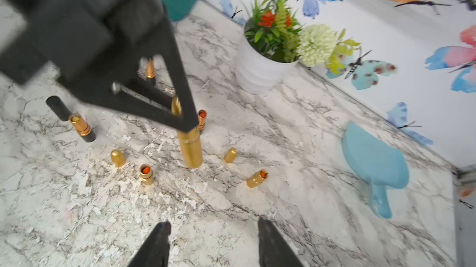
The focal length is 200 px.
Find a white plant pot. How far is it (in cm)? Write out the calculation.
Location: (259, 73)
Endpoints: (236, 58), (280, 80)
Size in the image = sqrt((280 - 236)^2 + (80 - 58)^2) = 49 px
Actual size ≈ 10.0 cm
Depth = focal length * actual size / size in the image = 200 * 10.0 / 49 = 40.8 cm
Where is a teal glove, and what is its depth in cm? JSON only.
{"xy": [179, 0], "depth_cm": 55.2}
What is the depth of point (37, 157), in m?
0.312
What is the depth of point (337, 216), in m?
0.365
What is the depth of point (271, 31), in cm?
34.3
